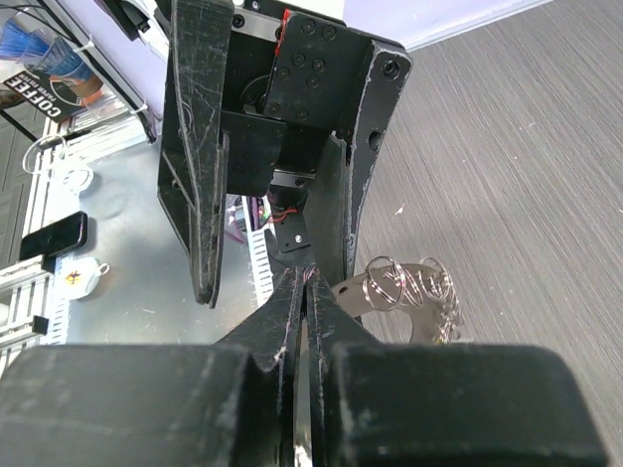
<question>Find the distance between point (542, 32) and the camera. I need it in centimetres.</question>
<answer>67 centimeters</answer>
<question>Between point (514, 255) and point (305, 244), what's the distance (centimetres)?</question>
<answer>29 centimeters</answer>
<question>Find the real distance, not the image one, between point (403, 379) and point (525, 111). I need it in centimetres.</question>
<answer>69 centimeters</answer>
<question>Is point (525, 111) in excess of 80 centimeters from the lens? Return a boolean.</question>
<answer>False</answer>
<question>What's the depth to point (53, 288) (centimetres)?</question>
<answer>69 centimeters</answer>
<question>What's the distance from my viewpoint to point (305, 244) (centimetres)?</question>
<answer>59 centimeters</answer>
